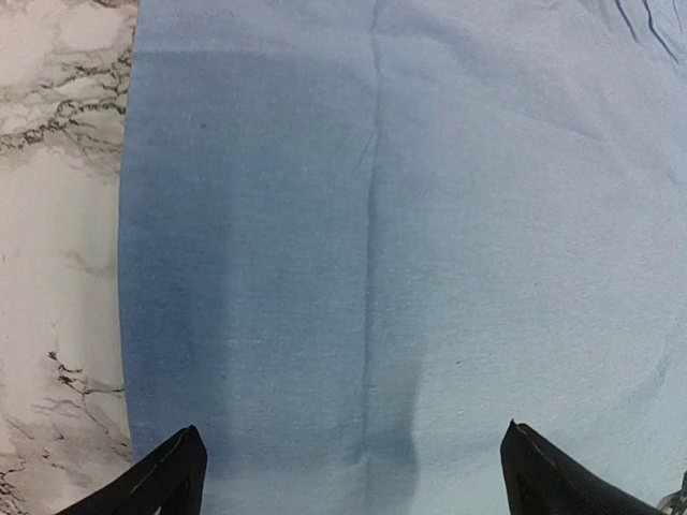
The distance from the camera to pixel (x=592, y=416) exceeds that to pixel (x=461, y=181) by 3.7 cm.
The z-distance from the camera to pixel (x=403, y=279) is 13.7 cm.
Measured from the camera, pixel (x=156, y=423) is 11.2 cm away.
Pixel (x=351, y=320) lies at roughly 13.2 cm from the camera.
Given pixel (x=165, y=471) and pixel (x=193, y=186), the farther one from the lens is pixel (x=193, y=186).
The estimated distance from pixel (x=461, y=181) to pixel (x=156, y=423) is 15.3 cm.
